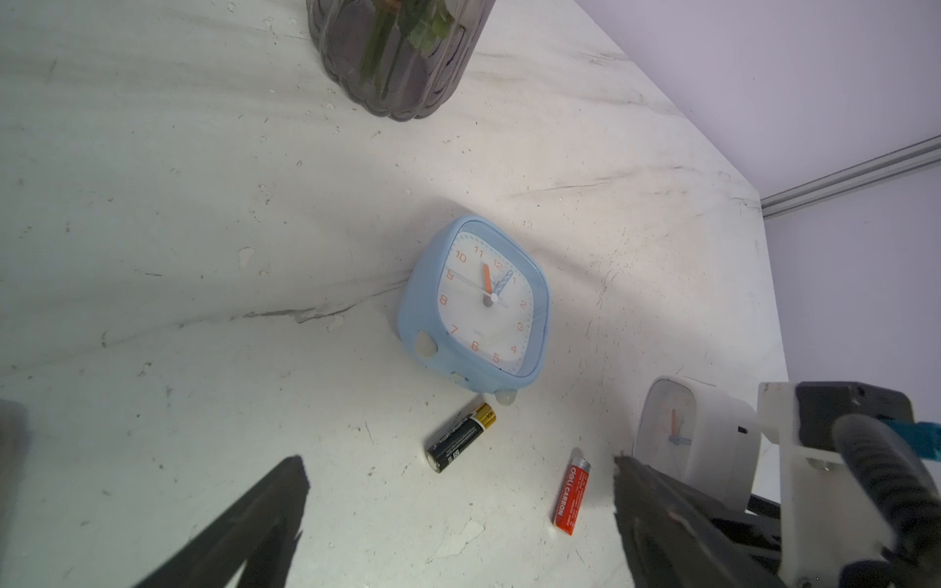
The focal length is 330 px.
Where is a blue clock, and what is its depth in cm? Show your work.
Pixel: (475, 299)
Endpoints: (446, 375), (518, 245)
Size in pixels = √((518 − 446)² + (375 − 245)²) = 149 px
Real size ≈ 9.5 cm
Distance = focal length × real size ÷ size in pixels = 330 × 9.5 ÷ 149 = 21.0 cm
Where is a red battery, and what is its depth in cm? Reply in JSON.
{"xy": [576, 474], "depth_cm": 24.7}
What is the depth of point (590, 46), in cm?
41.3
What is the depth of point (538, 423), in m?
0.251
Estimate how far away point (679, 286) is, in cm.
41.0
